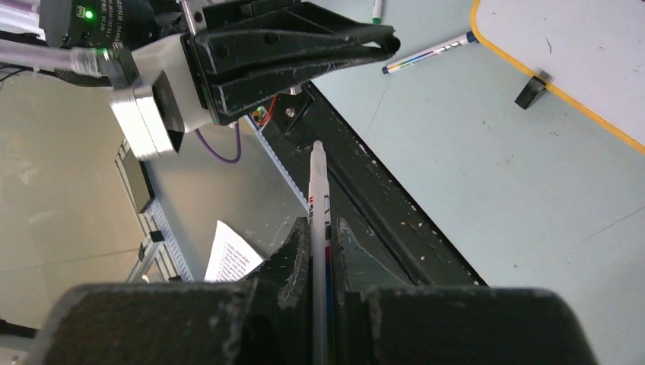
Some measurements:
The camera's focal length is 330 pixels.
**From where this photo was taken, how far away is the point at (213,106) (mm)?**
217 mm

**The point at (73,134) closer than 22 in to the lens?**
no

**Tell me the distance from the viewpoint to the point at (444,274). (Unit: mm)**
364 mm

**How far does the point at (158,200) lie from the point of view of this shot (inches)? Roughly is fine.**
30 in

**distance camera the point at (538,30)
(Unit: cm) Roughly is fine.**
27 cm

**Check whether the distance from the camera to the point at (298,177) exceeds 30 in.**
no

